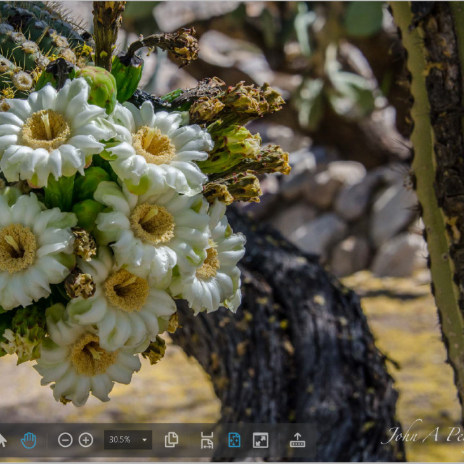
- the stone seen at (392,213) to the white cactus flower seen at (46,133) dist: 1.640 m.
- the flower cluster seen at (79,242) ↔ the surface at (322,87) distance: 1.660 m.
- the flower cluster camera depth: 0.653 m.
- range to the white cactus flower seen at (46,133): 0.663 m.
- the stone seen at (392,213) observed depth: 2.192 m.
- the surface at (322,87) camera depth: 2.225 m.
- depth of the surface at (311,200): 2.351 m.
